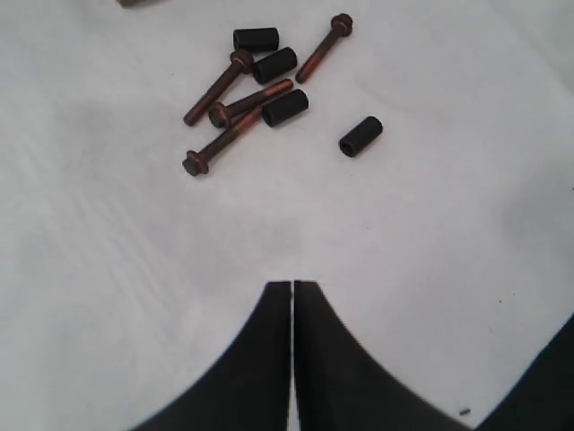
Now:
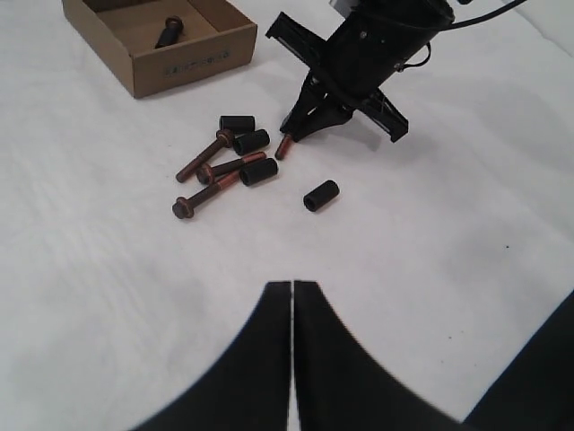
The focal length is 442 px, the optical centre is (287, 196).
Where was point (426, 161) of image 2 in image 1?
[490, 78]
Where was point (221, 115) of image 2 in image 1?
[234, 28]
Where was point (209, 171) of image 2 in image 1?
[224, 112]
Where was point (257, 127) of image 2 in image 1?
[281, 44]
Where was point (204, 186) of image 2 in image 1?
[218, 131]
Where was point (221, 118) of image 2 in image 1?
[236, 32]
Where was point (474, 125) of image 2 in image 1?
[553, 23]
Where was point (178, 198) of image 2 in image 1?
[189, 153]
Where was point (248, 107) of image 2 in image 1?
[269, 12]
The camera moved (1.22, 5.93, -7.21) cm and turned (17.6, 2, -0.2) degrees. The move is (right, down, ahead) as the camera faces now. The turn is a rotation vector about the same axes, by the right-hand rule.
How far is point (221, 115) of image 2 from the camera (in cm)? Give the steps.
Match in image 1: (234, 28)
Lens distortion: small
With the camera's turn undone = (234, 28) rotated by (-17.6, -2, 0.2) degrees = (222, 171)
Parallax in y = 171 - 115 = 56 px
Pixels from centre = 171 - 196 = -25 px
Depth = (focal length × move down - pixels from centre × move ahead) / parallax = (442 × 5.93 - (-25) × (-7.21)) / 56 = (2621.06 - 180.25) / 56 = 2440.81 / 56 = 43.6 cm
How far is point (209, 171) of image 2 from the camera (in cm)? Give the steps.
Match in image 1: (224, 112)
Lens distortion: small
With the camera's turn undone = (224, 112) rotated by (-17.6, -2, 0.2) degrees = (209, 249)
Parallax in y = 249 - 171 = 78 px
Pixels from centre = 249 - 196 = 53 px
Depth = (focal length × move down - pixels from centre × move ahead) / parallax = (442 × 5.93 - 53 × (-7.21)) / 78 = (2621.06 - (-382.13)) / 78 = 3003.19 / 78 = 38.5 cm
